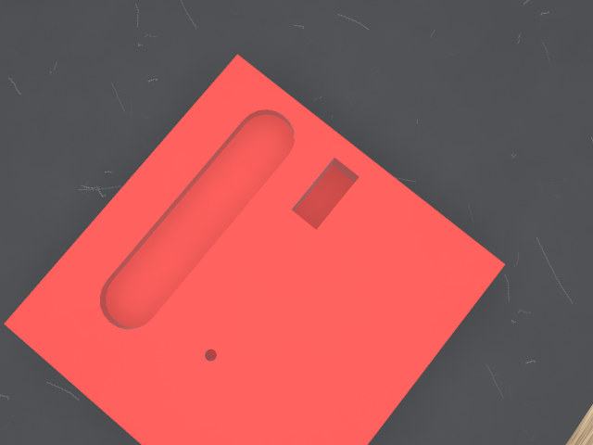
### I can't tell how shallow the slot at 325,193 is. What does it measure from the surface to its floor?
2.1 cm.

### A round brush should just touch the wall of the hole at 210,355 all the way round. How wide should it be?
0.7 cm.

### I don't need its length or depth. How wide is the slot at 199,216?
3.6 cm.

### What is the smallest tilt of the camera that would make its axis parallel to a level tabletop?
83 degrees.

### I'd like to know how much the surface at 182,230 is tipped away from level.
0 degrees.

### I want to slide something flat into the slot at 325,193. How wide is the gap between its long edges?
1.9 cm.

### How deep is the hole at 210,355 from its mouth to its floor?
1.2 cm.

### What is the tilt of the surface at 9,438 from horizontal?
0 degrees.

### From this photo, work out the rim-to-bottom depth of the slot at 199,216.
0.9 cm.

